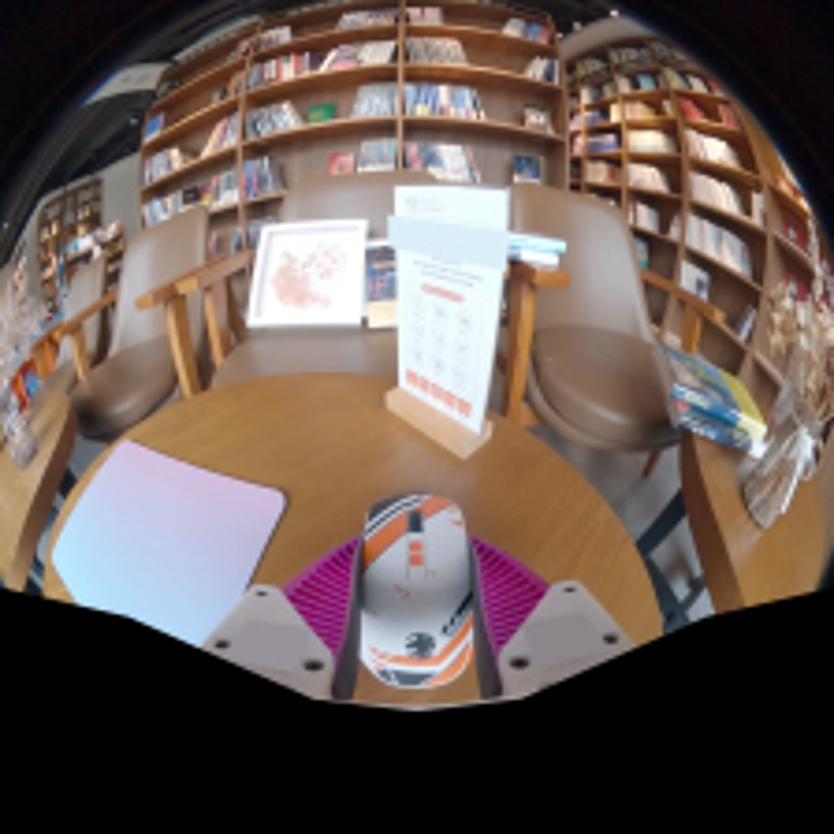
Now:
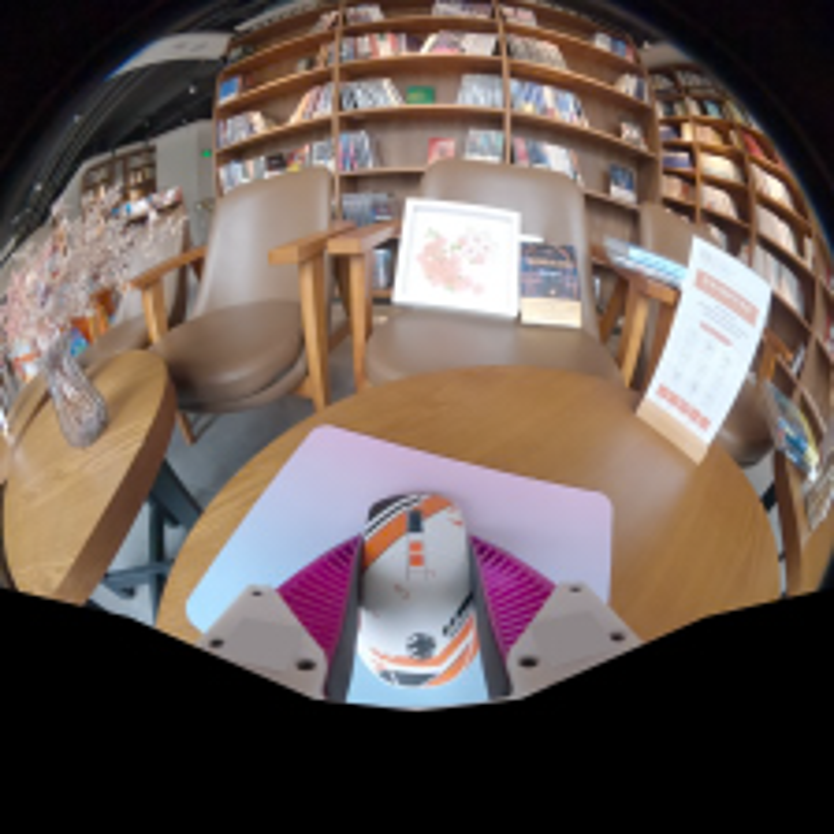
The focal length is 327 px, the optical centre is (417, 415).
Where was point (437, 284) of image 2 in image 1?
[288, 304]
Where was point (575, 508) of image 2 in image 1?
[249, 504]
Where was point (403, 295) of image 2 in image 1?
[258, 319]
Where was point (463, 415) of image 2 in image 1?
[207, 425]
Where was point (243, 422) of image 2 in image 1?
hidden
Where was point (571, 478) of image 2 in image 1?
[262, 476]
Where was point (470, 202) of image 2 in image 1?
[324, 218]
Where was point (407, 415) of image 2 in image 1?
[172, 429]
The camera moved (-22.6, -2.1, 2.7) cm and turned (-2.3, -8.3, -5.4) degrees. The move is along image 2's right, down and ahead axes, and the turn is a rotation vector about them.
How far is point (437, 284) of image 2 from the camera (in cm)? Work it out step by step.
In image 1: (288, 304)
Lens distortion: too large to triangulate
Depth ≈ 71.3 cm
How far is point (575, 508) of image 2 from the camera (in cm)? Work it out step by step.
In image 1: (249, 504)
Lens distortion: too large to triangulate
Depth ≈ 22.2 cm
